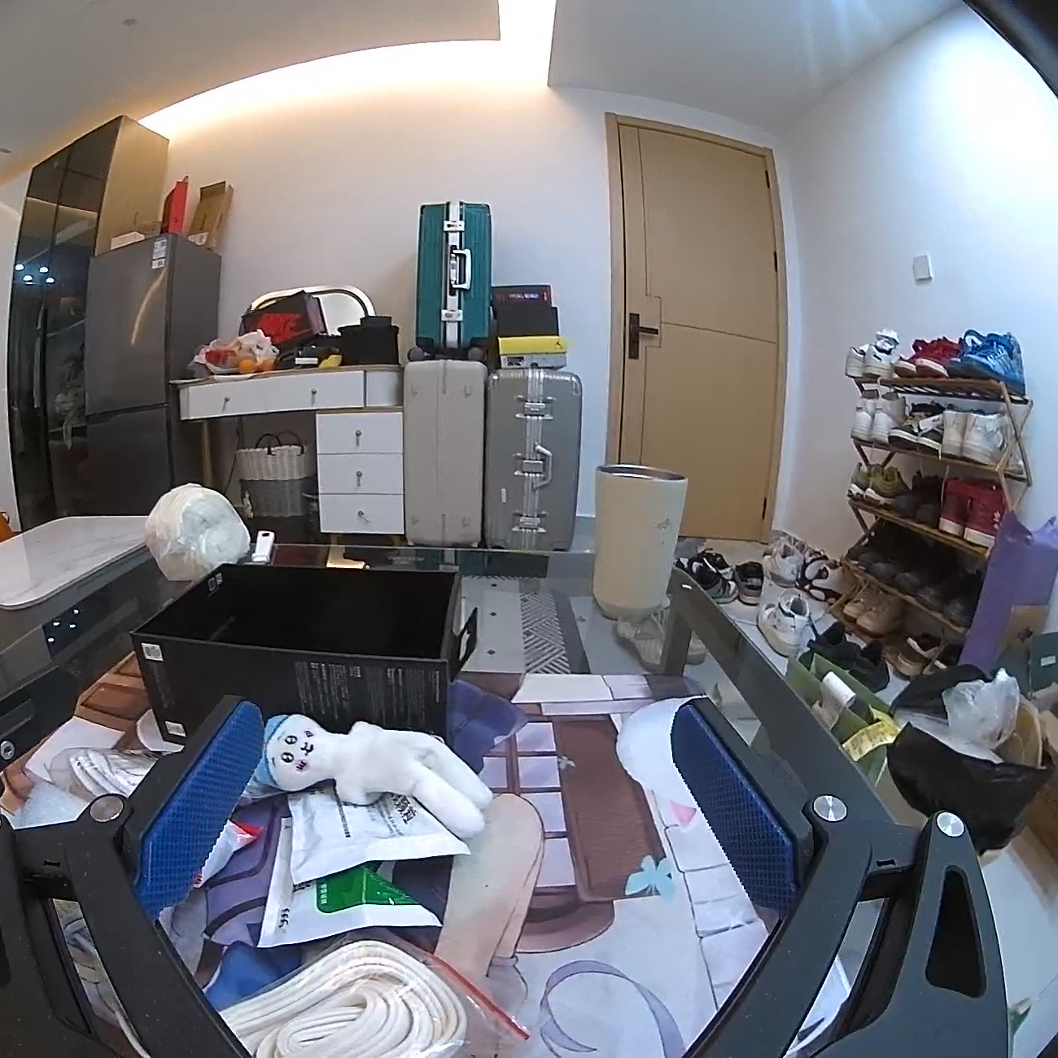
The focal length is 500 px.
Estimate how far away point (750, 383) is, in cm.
202.0
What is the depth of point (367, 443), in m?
1.798
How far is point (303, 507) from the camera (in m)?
1.964
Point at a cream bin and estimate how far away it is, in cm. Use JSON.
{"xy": [636, 538], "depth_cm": 40.6}
